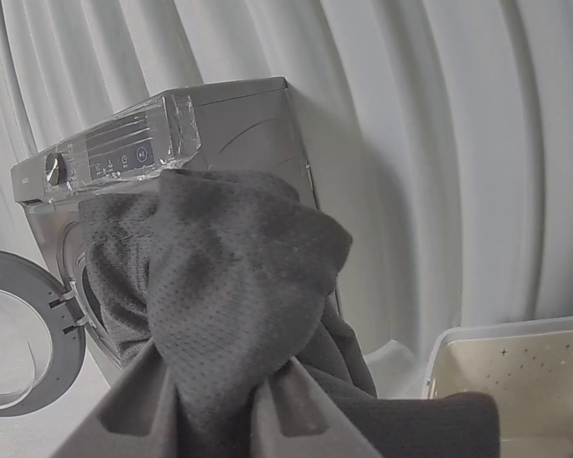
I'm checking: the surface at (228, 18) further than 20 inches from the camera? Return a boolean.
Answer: True
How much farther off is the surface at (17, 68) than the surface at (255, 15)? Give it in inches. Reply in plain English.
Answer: Roughly 10.3 inches farther from the camera.
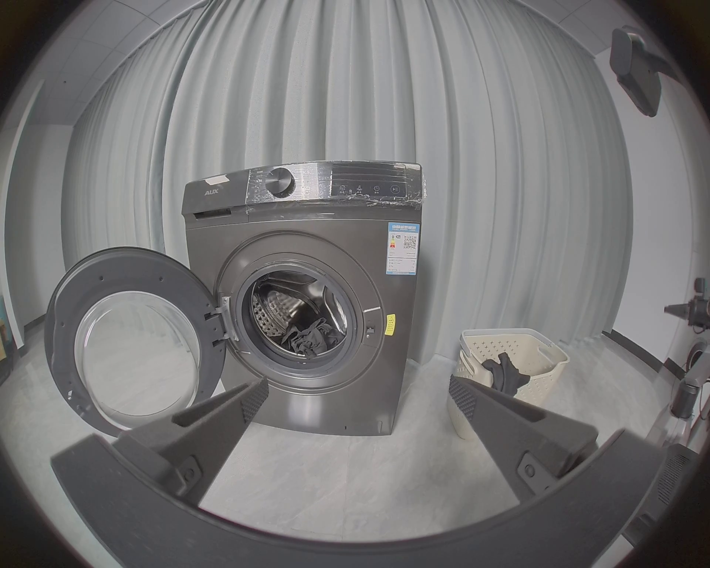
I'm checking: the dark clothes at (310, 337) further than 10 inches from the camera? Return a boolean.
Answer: True
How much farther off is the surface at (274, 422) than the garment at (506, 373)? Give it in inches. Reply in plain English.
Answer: Roughly 7.1 inches farther from the camera.
